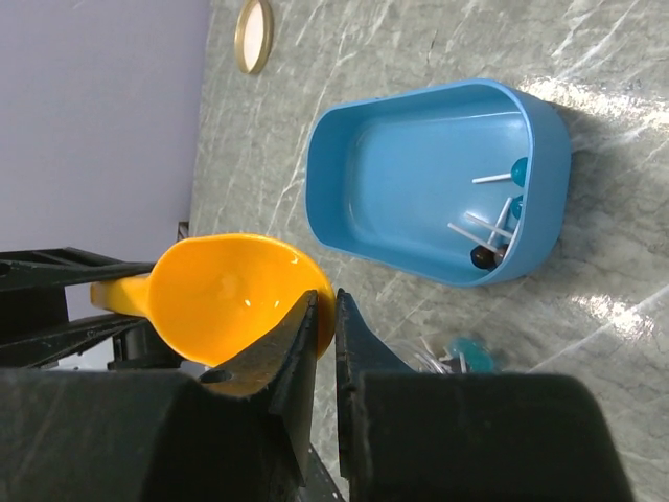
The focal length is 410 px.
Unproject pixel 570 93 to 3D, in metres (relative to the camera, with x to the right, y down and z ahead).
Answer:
(0.112, -0.076, 0.200)

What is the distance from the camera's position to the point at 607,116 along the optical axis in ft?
0.612

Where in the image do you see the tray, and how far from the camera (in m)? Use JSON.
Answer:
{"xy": [408, 178], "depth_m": 0.287}

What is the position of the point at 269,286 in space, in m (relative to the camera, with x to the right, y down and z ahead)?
(-0.033, 0.017, 0.188)

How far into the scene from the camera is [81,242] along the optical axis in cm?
73.3

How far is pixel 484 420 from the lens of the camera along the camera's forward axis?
0.032 metres

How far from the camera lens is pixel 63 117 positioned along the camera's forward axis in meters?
0.637

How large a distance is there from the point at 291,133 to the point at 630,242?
332 millimetres

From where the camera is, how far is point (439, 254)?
0.266 meters

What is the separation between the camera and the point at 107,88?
25.59 inches

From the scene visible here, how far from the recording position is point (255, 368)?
8.0 centimetres

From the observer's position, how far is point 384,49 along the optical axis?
0.307 m

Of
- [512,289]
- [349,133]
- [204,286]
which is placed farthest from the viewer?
[349,133]

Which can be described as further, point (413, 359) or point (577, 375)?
point (413, 359)

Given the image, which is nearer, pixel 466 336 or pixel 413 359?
pixel 466 336

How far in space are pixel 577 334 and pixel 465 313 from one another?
6.8 cm

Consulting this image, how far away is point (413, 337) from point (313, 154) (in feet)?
0.516

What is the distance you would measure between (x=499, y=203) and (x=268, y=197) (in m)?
0.310
